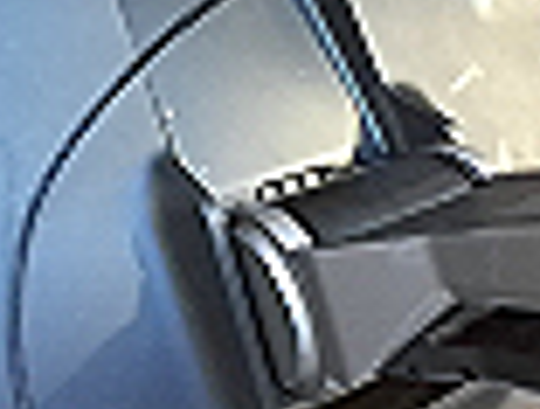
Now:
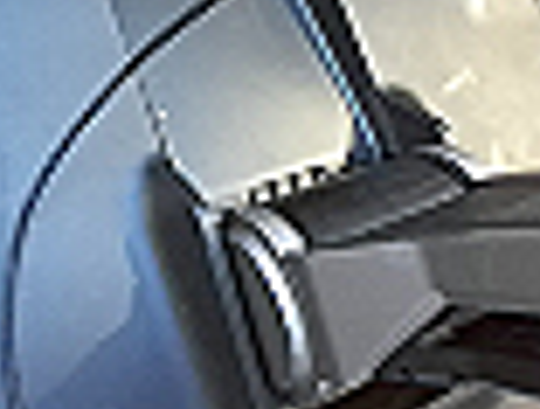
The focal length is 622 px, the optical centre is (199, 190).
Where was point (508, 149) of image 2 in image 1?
[515, 148]
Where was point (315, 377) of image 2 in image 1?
[322, 375]
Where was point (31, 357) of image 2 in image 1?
[38, 353]
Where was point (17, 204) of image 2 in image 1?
[24, 203]
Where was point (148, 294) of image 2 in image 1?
[155, 292]
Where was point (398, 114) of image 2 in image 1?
[406, 113]
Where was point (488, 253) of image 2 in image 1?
[496, 253]
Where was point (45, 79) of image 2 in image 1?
[51, 77]
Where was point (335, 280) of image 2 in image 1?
[343, 277]
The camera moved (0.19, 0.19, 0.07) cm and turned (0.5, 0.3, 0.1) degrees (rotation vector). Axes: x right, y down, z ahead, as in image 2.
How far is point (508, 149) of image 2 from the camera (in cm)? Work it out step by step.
Match in image 1: (515, 148)
Lens distortion: small
Corrected for the turn = (515, 148) rotated by (-0.5, -0.3, -0.1) degrees = (511, 153)
Parallax in y = 153 - 149 = 4 px, too small to triangulate
Depth: about 53.3 cm
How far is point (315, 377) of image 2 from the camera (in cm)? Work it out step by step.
Match in image 1: (322, 375)
Lens distortion: small
Corrected for the turn = (322, 375) rotated by (-0.5, -0.3, -0.1) degrees = (319, 381)
Parallax in x = 319 - 315 = 4 px, too small to triangulate
Depth: about 34.7 cm
